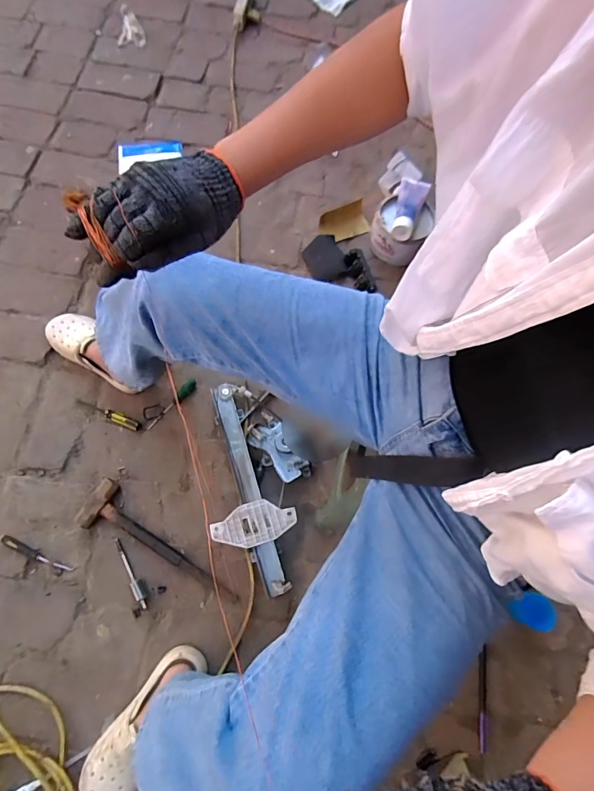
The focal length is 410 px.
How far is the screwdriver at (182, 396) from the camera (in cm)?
93.5
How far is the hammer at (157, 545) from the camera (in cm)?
84.3
